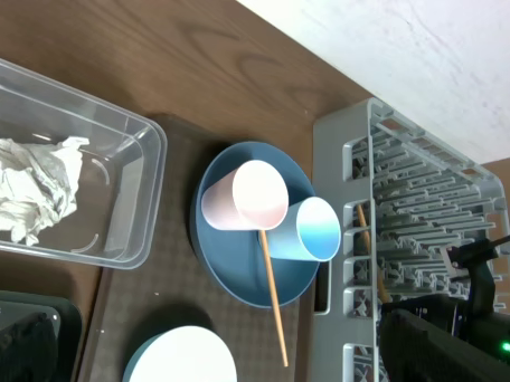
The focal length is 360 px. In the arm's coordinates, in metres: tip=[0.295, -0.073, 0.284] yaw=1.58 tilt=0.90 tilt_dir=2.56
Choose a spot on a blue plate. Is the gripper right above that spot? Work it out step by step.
Blue plate: pixel (228, 250)
Going straight down, the gripper lands at: (27, 302)
Gap right in the picture ≈ 0.221 m
Gap up in the picture ≈ 0.063 m
Picture right, in the arm's axes = (cos(yaw), sin(yaw)) = (cos(1.58), sin(1.58)) = (-0.009, 1.000)
Picture up, in the arm's axes = (-sin(yaw), cos(yaw)) = (-1.000, -0.009)
Move = gap right × picture right + gap up × picture up = 0.221 × (-0.009, 1.000) + 0.063 × (-1.000, -0.009) = (-0.065, 0.220) m
Target = tip + move = (0.295, -0.073) + (-0.065, 0.220) = (0.230, 0.147) m
Distance to move = √((-0.065)² + 0.220²) = 0.229 m
Lined up (within 0.02 m)? 0.229 ≥ 0.02, so no
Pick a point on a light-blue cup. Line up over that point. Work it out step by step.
Light-blue cup: pixel (313, 244)
Going straight down, the gripper lands at: (27, 302)
Gap right in the picture ≈ 0.297 m
Gap up in the picture ≈ 0.071 m
Picture right, in the arm's axes = (cos(yaw), sin(yaw)) = (cos(1.58), sin(1.58)) = (-0.009, 1.000)
Picture up, in the arm's axes = (-sin(yaw), cos(yaw)) = (-1.000, -0.009)
Move = gap right × picture right + gap up × picture up = 0.297 × (-0.009, 1.000) + 0.071 × (-1.000, -0.009) = (-0.074, 0.296) m
Target = tip + move = (0.295, -0.073) + (-0.074, 0.296) = (0.221, 0.223) m
Distance to move = √((-0.074)² + 0.296²) = 0.305 m
Lined up to begin with (within 0.02 m)? 0.305 ≥ 0.02, so no
